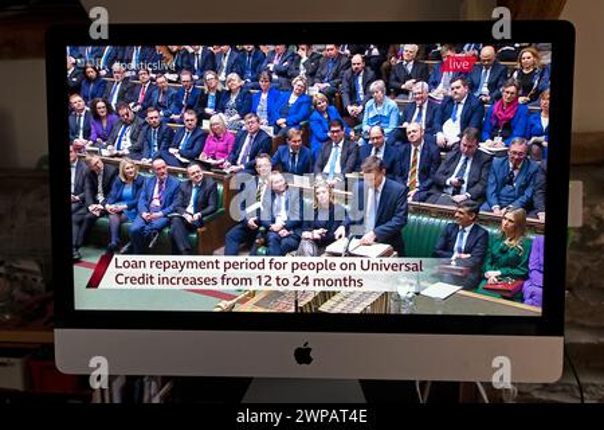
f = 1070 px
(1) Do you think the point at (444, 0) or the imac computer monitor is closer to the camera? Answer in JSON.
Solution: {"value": "imac computer monitor"}
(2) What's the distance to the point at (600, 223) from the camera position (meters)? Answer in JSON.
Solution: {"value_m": 1.74}
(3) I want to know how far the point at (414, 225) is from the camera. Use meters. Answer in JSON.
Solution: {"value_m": 1.34}
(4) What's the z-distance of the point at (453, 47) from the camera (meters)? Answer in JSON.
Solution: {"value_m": 1.32}
